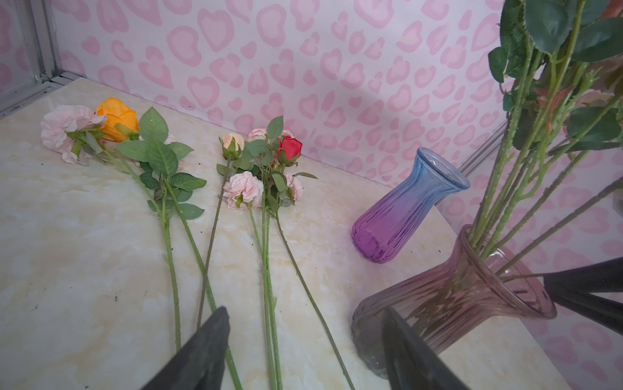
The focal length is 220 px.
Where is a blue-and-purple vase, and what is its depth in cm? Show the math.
Pixel: (404, 205)
Endpoints: (360, 251), (448, 163)
Apparent size = √((448 − 360)² + (251 − 163)²) = 124 px
Physical size ≈ 23.3 cm
Distance from the camera = focal length × physical size / apparent size = 220 × 23.3 / 124 = 41.3 cm
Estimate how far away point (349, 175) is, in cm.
70.8
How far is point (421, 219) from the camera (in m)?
0.408
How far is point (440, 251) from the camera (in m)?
0.630
